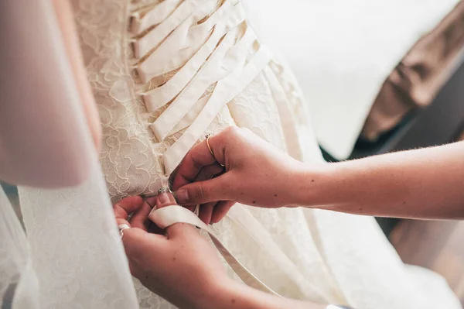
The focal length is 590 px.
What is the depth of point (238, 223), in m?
0.664
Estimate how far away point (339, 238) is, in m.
0.746
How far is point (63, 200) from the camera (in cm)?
51.6
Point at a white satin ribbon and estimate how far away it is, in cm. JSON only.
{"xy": [192, 219], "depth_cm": 59.4}
